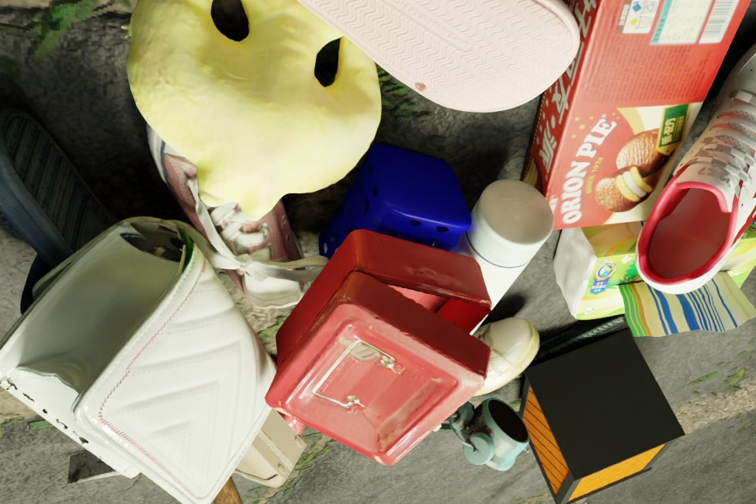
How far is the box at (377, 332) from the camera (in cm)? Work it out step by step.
Edges: (437, 248), (339, 442)
Physical size ≈ 17.4 cm
Apparent size = √((437 − 339)² + (442 − 248)²) = 217 px
Focal length ≈ 710 px
Distance from the camera = focal length × physical size / apparent size = 710 × 17.4 / 217 = 56.9 cm
